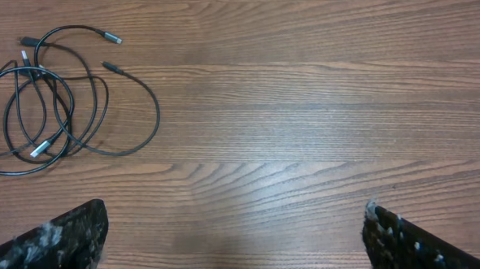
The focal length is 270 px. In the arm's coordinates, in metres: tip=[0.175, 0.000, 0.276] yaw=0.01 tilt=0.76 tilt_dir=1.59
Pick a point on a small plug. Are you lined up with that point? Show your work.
Small plug: at (44, 146)
Where the gripper would land if lowered vertically: (239, 207)
Offset right in the picture ~ -0.289 m
Offset up in the picture ~ 0.083 m
Picture right, in the arm's axes = (cos(yaw), sin(yaw)) = (cos(0.01), sin(0.01)) = (1.000, 0.010)
Picture up, in the arm's axes = (-sin(yaw), cos(yaw)) = (-0.010, 1.000)
Move = offset right * picture right + offset up * picture up = -0.289 * (1.000, 0.010) + 0.083 * (-0.010, 1.000) = (-0.290, 0.080) m
New position = tip + move = (0.175, 0.000) + (-0.290, 0.080) = (-0.115, 0.080) m
Length of the move = sqrt((-0.290)**2 + 0.080**2) = 0.301 m
Lined up (within 0.02 m)? 0.301 >= 0.02, so no
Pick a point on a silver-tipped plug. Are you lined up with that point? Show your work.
Silver-tipped plug: at (112, 37)
Where the gripper would land if lowered vertically: (239, 207)
Offset right in the picture ~ -0.213 m
Offset up in the picture ~ 0.268 m
Picture right, in the arm's axes = (cos(yaw), sin(yaw)) = (cos(0.01), sin(0.01)) = (1.000, 0.010)
Picture up, in the arm's axes = (-sin(yaw), cos(yaw)) = (-0.010, 1.000)
Move = offset right * picture right + offset up * picture up = -0.213 * (1.000, 0.010) + 0.268 * (-0.010, 1.000) = (-0.216, 0.266) m
New position = tip + move = (0.175, 0.000) + (-0.216, 0.266) = (-0.041, 0.266) m
Length of the move = sqrt((-0.216)**2 + 0.266**2) = 0.343 m
Lined up (within 0.02 m)? 0.343 >= 0.02, so no
